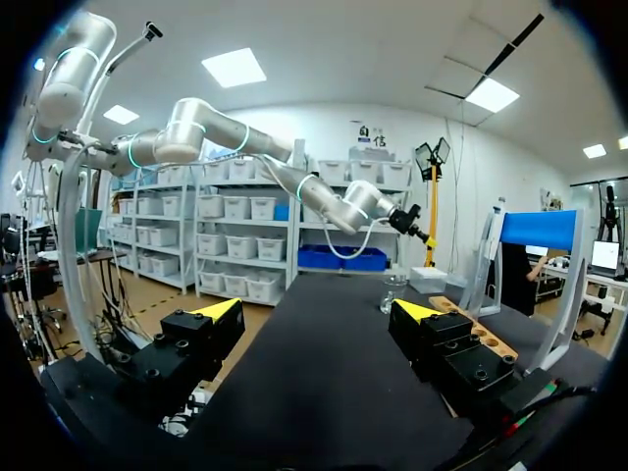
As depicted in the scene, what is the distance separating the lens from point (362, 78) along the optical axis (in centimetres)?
190.5

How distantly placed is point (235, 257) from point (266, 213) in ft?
1.88

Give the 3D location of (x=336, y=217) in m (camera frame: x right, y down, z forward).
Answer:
(0.056, -0.038, 0.655)

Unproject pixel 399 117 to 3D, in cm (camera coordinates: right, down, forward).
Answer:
(111.6, -153.4, 238.4)

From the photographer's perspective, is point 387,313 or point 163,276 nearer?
point 387,313

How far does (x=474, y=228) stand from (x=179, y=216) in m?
3.93

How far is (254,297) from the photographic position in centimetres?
203.8

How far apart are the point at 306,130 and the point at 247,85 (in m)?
1.02

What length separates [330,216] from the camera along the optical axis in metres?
0.66

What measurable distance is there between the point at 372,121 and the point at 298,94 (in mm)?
1043

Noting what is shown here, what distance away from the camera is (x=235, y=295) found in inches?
80.92

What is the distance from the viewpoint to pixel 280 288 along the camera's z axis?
2.23 meters

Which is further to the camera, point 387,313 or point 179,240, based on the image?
point 179,240

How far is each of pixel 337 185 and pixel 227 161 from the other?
1.26 metres

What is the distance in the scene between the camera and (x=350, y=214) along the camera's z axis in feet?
2.13

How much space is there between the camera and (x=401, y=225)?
0.68 meters

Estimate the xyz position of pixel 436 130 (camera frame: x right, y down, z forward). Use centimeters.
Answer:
(166.6, -140.3, 234.2)

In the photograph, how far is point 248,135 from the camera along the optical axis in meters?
0.60

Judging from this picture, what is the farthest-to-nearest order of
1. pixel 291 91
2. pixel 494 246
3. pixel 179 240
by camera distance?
pixel 179 240 > pixel 291 91 > pixel 494 246

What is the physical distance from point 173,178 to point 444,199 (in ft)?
11.59

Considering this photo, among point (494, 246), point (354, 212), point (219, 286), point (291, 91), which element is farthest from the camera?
point (291, 91)

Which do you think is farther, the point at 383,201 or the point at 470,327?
the point at 383,201

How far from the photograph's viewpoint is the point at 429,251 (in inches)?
69.79
